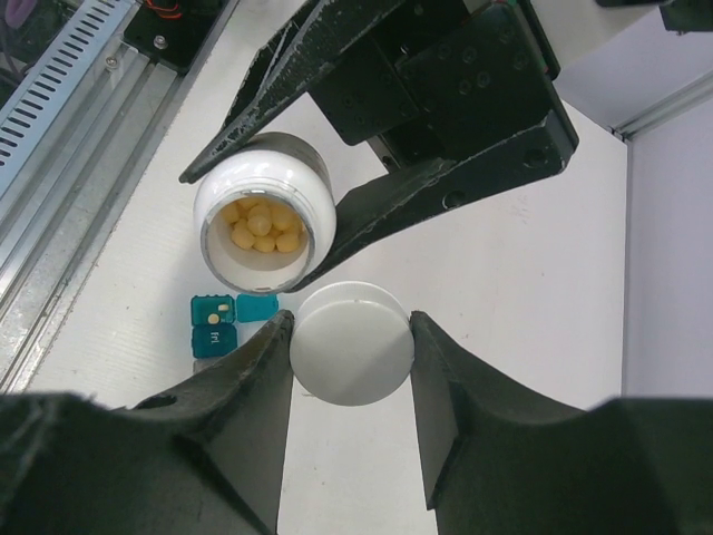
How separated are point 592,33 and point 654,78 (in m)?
0.808

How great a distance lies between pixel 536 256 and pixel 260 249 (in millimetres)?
560

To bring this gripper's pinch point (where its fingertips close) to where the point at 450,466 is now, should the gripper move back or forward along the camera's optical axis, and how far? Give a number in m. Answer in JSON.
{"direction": "back", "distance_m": 0.061}

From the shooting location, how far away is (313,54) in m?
0.145

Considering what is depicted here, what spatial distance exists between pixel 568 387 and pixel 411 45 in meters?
0.565

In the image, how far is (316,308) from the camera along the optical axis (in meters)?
0.127

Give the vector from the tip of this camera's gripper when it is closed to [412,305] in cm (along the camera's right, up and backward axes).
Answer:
(6.7, -2.5, -37.2)

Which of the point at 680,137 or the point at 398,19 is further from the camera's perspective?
the point at 680,137

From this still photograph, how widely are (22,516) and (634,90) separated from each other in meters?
0.991

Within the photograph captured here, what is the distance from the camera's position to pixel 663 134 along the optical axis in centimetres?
79.8

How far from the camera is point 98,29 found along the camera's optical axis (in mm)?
444

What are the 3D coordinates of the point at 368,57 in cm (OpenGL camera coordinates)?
(0.4, 8.6, -17.4)

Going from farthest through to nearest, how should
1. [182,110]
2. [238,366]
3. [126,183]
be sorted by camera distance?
[182,110]
[126,183]
[238,366]

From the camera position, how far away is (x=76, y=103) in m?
0.418

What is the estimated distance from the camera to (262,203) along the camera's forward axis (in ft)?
0.502

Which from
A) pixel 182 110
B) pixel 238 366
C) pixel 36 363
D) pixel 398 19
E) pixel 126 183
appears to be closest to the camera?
pixel 238 366

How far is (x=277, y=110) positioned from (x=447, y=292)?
1.405 ft

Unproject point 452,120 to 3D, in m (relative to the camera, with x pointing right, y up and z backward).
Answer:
(0.038, 0.060, -0.174)

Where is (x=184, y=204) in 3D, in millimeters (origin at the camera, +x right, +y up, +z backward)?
(-175, 66, -435)

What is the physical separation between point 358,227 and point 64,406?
14.3cm

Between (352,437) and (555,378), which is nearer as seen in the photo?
(352,437)

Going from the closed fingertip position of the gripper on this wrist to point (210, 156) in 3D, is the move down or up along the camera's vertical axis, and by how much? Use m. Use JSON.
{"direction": "up", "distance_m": 0.059}

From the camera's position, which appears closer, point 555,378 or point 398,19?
point 398,19

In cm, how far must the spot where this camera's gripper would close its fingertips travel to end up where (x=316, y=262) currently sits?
2.6

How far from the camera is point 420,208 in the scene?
17.2 centimetres

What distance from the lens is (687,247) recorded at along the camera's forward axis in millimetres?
667

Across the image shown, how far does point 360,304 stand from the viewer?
126 millimetres
